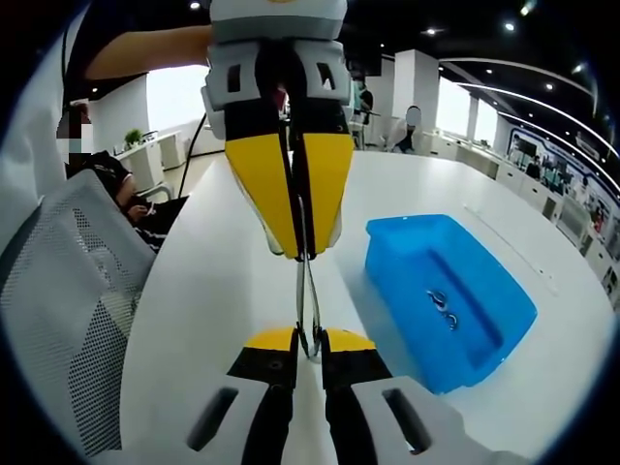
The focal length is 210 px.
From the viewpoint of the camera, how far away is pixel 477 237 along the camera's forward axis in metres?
0.266

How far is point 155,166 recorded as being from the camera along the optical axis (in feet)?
7.947

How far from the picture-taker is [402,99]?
319.5 centimetres

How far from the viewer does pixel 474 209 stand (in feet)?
1.159

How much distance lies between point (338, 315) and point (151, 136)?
15.430ft

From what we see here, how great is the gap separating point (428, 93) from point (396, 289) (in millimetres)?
4645

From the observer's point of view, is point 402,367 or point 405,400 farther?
point 402,367

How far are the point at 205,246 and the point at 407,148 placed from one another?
2304mm

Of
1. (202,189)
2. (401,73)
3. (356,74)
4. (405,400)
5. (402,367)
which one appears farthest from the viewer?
(401,73)

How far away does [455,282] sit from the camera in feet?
0.615

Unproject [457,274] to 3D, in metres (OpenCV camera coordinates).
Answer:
(0.170, 0.044, 0.192)

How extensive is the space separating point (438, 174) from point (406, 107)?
385.5cm

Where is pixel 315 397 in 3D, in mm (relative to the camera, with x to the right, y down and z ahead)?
(3, 109, 107)

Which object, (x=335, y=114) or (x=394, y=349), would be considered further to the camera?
(x=394, y=349)

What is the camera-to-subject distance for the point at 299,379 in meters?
0.119

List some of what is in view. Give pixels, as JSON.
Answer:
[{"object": "mesh office chair", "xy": [68, 310]}]

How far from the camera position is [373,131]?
2204 millimetres

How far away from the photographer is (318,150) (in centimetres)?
7.2
